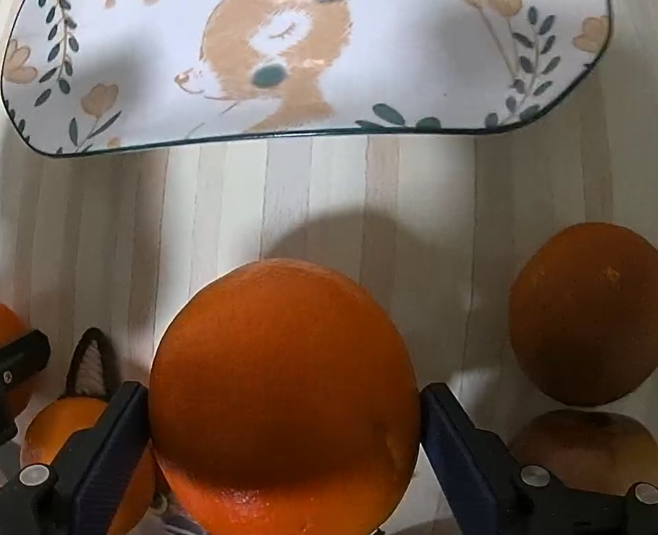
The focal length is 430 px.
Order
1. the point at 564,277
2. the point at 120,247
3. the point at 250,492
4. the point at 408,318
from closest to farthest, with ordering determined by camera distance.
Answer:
the point at 250,492 < the point at 564,277 < the point at 408,318 < the point at 120,247

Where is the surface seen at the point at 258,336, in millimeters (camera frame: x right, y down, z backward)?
(-15, 14, -88)

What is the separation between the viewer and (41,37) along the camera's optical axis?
0.494ft

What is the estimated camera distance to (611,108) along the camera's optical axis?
0.124m

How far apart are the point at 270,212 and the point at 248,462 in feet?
0.287

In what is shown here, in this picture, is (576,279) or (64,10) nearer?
(576,279)

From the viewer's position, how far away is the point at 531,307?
0.371 ft

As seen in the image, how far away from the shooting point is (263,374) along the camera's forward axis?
0.085m

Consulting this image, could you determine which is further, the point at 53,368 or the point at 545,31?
the point at 53,368

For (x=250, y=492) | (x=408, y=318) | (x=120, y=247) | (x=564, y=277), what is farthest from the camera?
(x=120, y=247)

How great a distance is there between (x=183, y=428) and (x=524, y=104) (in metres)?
0.132

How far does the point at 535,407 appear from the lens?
0.420 ft

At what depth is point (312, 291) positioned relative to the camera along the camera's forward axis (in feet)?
0.311

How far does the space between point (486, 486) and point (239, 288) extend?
0.224 feet

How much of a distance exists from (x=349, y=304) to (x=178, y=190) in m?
0.091

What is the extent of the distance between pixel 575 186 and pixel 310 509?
0.127m

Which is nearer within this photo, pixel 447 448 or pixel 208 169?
pixel 447 448

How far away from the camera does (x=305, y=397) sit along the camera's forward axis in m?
0.084

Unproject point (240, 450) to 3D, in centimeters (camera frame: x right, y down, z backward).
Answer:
(-1.8, 3.8, -8.3)

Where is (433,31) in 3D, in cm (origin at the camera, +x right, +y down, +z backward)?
(3.8, -8.1, -12.9)

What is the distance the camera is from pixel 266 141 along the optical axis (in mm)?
147

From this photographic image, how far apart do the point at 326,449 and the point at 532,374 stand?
0.069m

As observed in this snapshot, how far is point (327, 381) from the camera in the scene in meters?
0.086
